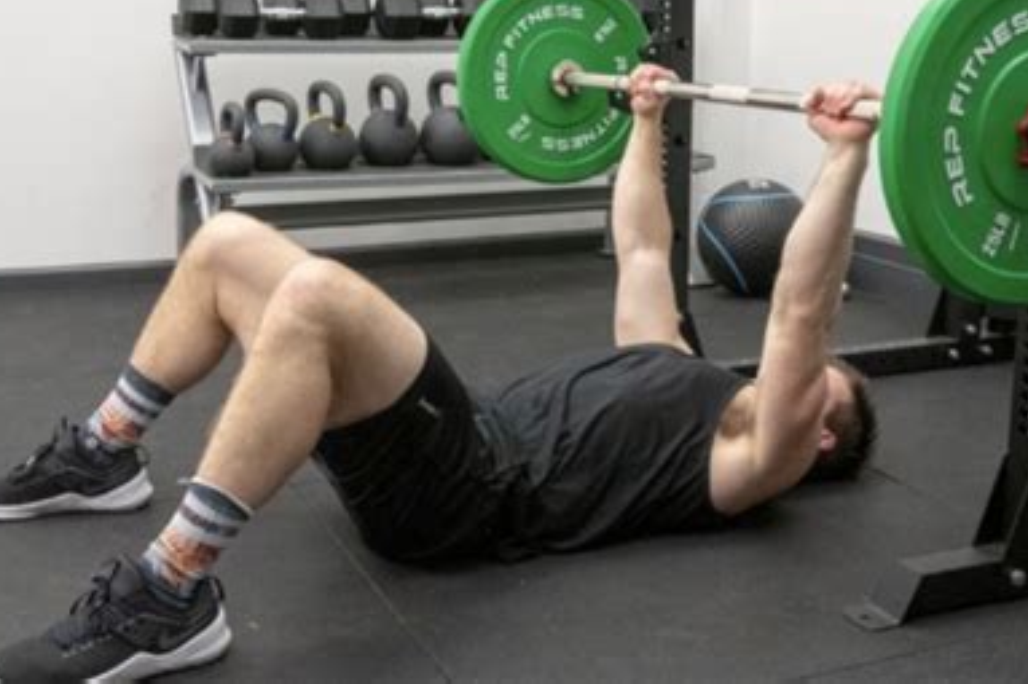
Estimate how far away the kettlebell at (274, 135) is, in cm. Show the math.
Edges: (270, 88), (270, 172)
Actual span: about 24.7 cm
Span in pixels = 172 - 88 = 84 px
Focal length: about 1370 px
Distance = focal length * actual span / span in pixels = 1370 * 24.7 / 84 = 402.8 cm
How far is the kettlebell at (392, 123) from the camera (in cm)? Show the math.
Edges: (392, 74), (385, 166)
Actual span: about 28.5 cm
Span in pixels = sqrt((392 - 385)^2 + (166 - 74)^2) = 92 px
Distance = focal length * actual span / span in pixels = 1370 * 28.5 / 92 = 424.4 cm
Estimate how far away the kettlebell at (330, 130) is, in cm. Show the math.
Edges: (328, 80), (328, 170)
Actual span: about 27.3 cm
Span in pixels = 170 - 80 = 90 px
Distance = focal length * actual span / span in pixels = 1370 * 27.3 / 90 = 415.6 cm
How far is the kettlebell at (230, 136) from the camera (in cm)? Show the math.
Edges: (230, 101), (230, 177)
Actual span: about 21.5 cm
Span in pixels = 177 - 101 = 76 px
Distance = focal length * actual span / span in pixels = 1370 * 21.5 / 76 = 387.6 cm
